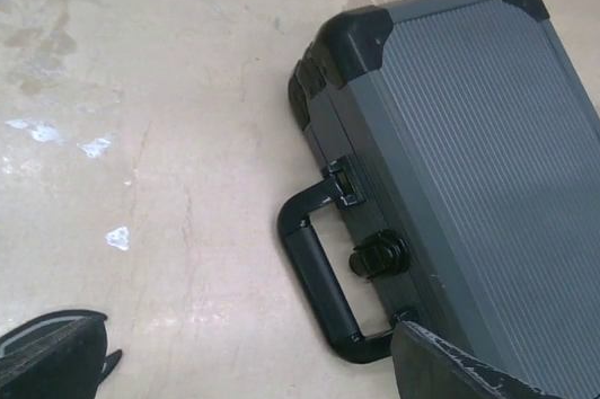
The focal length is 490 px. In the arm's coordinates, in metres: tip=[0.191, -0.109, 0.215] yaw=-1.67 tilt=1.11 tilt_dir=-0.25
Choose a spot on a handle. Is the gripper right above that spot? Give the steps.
Handle: pixel (327, 274)
Going straight down, the gripper lands at: (173, 352)
Offset right in the picture ≈ 0.109 m
Offset up in the picture ≈ 0.059 m
Picture right, in the arm's axes = (cos(yaw), sin(yaw)) = (cos(-1.67), sin(-1.67)) = (-0.099, -0.995)
Picture up, in the arm's axes = (-sin(yaw), cos(yaw)) = (0.995, -0.099)
Move = offset right × picture right + offset up × picture up = 0.109 × (-0.099, -0.995) + 0.059 × (0.995, -0.099) = (0.048, -0.114) m
Goal = tip + move = (0.191, -0.109) + (0.048, -0.114) = (0.239, -0.223) m
Length of the move = √(0.048² + (-0.114)²) = 0.124 m
Lined up (within 0.02 m)? 0.124 ≥ 0.02, so no
